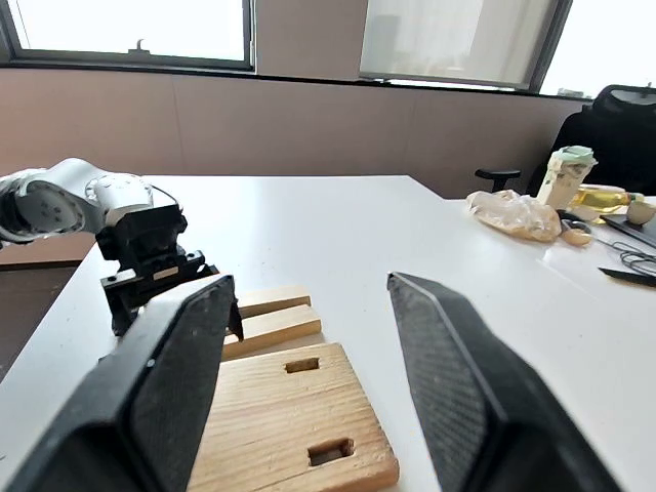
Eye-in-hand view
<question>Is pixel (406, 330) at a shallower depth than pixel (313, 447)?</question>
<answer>Yes.</answer>
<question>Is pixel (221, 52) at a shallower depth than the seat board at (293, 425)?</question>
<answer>No.</answer>
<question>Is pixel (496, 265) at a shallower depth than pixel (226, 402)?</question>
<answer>No.</answer>
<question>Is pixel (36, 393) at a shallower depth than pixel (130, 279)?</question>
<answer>No.</answer>
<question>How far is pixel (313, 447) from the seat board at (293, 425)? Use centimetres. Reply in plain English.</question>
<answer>The direct distance between pixel (313, 447) and the seat board at (293, 425) works out to 2.4 centimetres.</answer>
